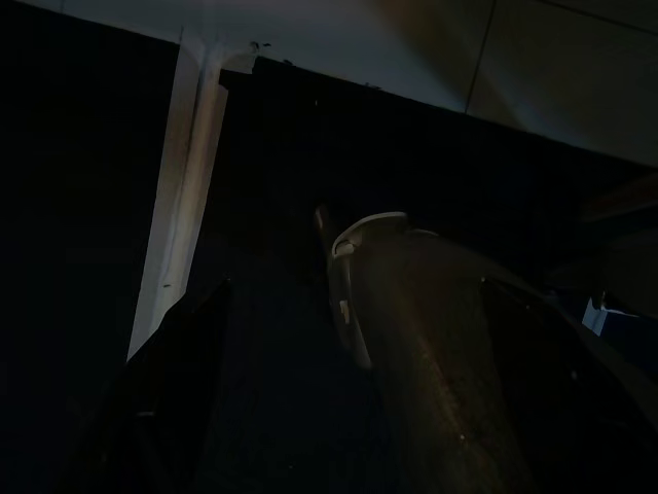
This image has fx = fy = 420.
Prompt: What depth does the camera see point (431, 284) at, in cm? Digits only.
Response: 15.0

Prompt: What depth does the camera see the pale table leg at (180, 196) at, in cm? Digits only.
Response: 52.4

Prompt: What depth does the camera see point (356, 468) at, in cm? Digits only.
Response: 59.5

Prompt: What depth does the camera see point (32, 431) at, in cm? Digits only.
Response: 53.9

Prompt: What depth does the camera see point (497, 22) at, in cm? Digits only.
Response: 55.4

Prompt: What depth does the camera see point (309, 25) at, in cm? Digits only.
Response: 51.7

